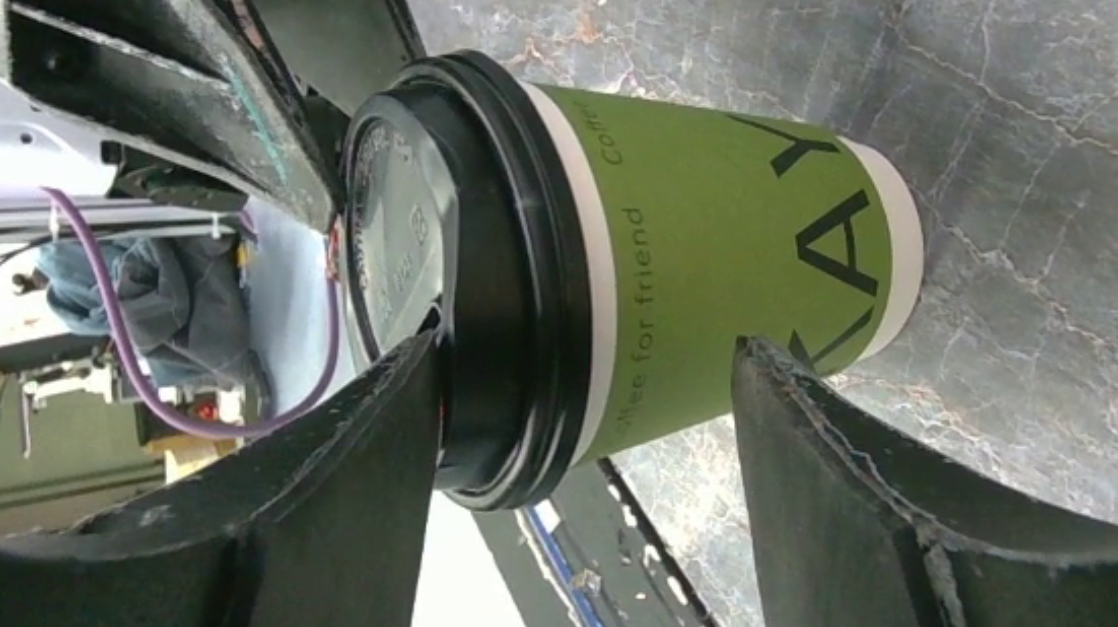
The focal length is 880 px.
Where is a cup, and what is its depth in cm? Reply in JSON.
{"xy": [615, 230], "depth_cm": 15.3}
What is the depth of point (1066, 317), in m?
0.18
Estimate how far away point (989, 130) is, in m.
0.19
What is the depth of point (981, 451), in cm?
20.0
